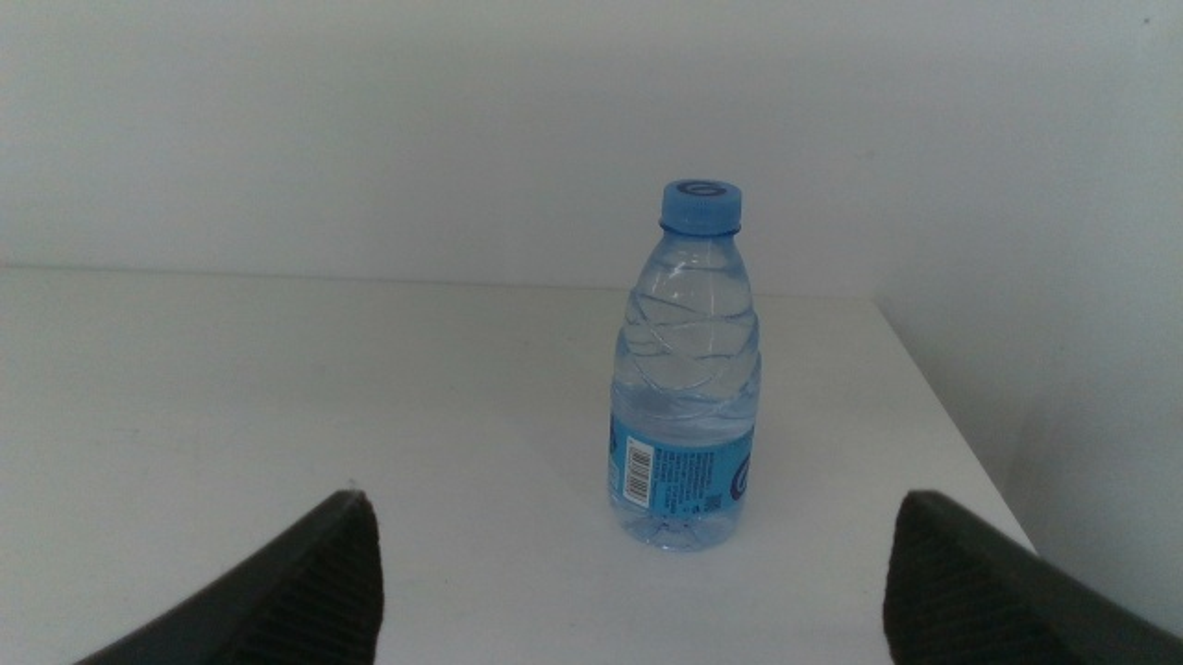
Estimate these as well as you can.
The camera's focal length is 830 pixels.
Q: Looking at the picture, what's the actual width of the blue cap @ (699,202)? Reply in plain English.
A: It measures about 3.0 cm.
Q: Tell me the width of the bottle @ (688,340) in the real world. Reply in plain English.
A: roughly 6.1 cm
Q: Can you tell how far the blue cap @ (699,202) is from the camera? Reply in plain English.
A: Around 32.6 cm.
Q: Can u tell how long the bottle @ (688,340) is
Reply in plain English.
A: Maybe 16.4 cm.
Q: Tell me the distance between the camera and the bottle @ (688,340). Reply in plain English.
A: I'd estimate 34.4 cm.
